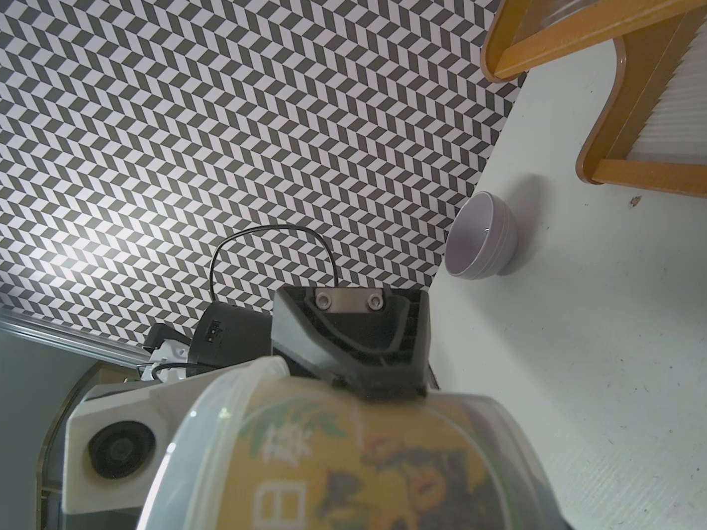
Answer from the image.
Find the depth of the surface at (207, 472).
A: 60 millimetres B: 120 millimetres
A
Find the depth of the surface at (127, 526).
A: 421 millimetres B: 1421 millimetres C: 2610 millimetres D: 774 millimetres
D
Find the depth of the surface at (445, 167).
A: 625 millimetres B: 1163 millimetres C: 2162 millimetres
A
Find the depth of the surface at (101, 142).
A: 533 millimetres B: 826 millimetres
A
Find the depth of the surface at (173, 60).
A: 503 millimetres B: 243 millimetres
A
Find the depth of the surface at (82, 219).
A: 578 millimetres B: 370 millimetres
A
